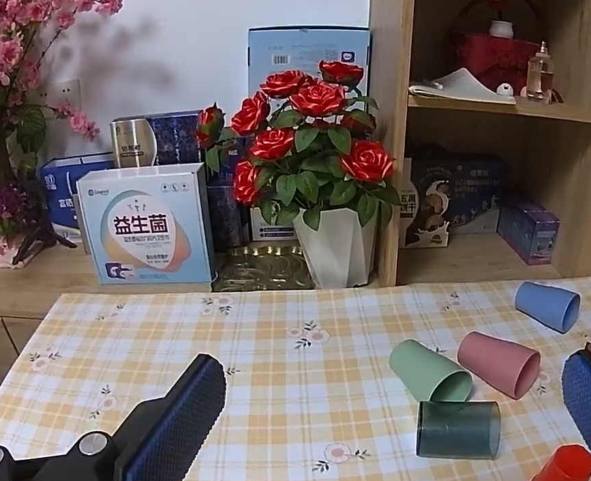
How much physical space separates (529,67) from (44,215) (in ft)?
4.05

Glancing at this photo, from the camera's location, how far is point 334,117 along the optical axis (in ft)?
2.05

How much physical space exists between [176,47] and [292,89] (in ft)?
1.61

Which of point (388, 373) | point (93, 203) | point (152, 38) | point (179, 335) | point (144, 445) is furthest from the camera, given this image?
point (152, 38)

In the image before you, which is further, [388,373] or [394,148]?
[394,148]

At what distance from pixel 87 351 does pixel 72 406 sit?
12.7 centimetres

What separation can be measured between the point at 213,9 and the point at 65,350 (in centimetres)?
80.0

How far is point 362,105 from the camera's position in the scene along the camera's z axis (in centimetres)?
81.6

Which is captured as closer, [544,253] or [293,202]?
[293,202]

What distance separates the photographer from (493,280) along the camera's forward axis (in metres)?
0.82

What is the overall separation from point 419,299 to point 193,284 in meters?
0.46

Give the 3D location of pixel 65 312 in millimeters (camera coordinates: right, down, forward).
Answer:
(-462, 137, 734)

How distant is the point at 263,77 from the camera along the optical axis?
2.927ft

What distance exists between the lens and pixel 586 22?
24.61 inches

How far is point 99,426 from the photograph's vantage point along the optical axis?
0.49m

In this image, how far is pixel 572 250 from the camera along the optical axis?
0.76m

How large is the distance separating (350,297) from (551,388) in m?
0.39

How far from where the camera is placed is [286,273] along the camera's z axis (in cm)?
89.6

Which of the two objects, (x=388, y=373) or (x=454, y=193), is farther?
(x=454, y=193)

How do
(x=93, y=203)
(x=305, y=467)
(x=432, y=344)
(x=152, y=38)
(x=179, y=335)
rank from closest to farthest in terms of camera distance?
(x=305, y=467) < (x=432, y=344) < (x=179, y=335) < (x=93, y=203) < (x=152, y=38)

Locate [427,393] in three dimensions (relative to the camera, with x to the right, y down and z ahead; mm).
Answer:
(151, 184, 461)

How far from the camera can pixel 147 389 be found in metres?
0.56

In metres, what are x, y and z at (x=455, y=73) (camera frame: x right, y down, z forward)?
(0.326, -0.359, 0.797)
